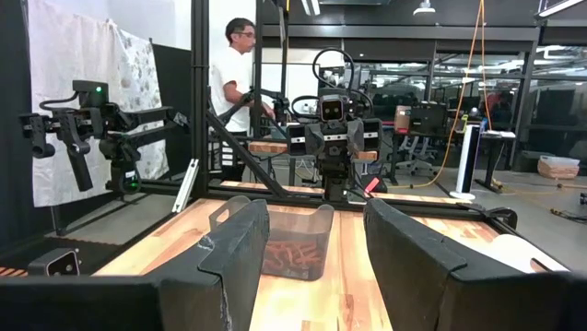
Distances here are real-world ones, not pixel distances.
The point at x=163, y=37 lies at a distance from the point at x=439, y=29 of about 346 cm.
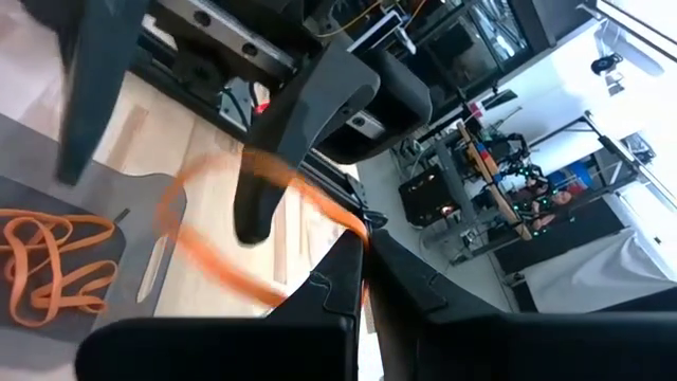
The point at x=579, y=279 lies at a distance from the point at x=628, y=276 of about 47 cm.
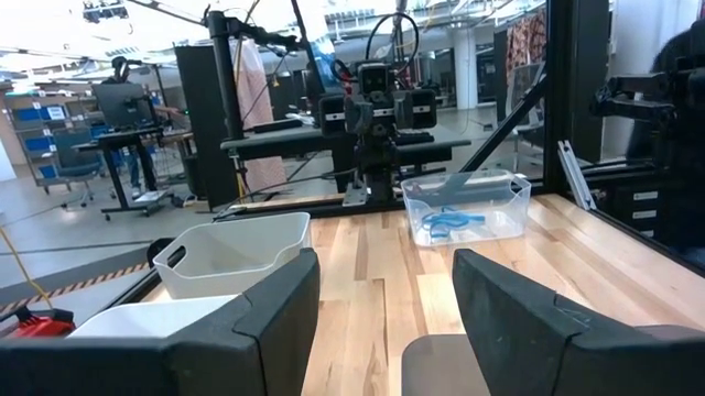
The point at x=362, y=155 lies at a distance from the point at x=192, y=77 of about 322 cm.
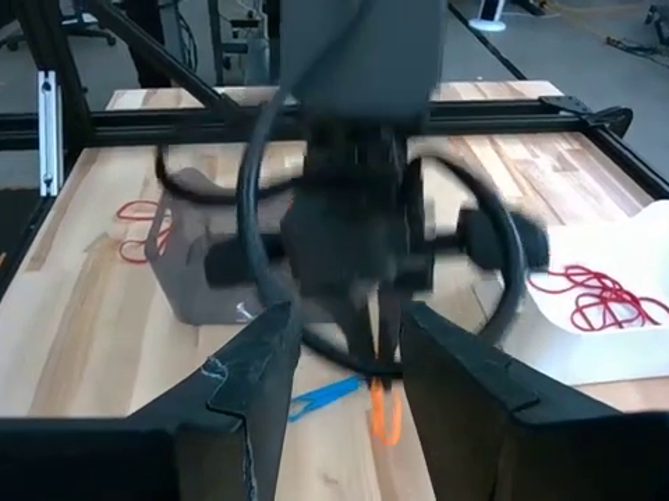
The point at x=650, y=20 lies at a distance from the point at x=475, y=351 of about 497 cm.
